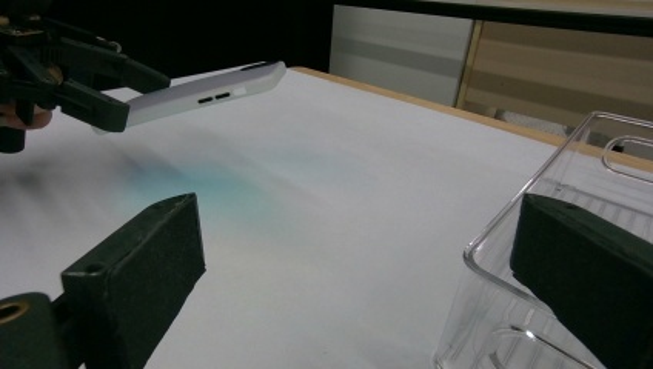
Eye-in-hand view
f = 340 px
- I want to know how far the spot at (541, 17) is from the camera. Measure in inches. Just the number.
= 37.0
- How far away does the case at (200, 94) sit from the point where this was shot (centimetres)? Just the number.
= 23.4
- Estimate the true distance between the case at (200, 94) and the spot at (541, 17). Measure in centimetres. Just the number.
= 107.3
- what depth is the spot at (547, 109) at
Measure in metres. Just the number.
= 1.291
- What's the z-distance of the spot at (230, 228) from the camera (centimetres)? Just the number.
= 25.0
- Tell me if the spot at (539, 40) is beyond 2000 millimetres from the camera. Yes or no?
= no
